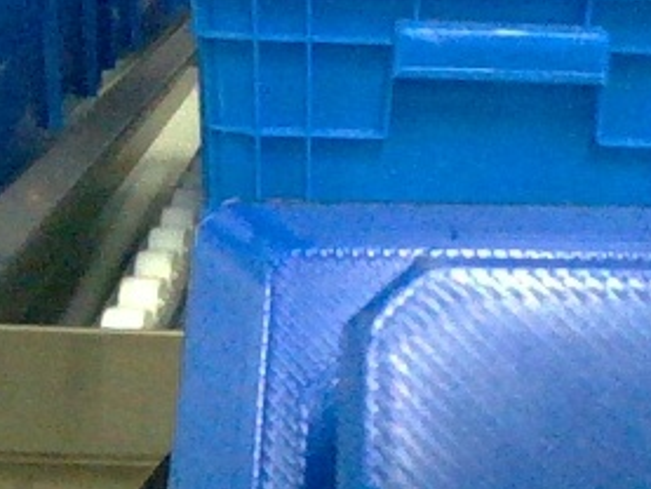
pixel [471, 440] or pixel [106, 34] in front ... Pixel [471, 440].
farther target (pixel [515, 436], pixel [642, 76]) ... Pixel [642, 76].
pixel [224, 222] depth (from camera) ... 7 cm.
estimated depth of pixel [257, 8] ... 46 cm.
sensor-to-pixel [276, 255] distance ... 7 cm.
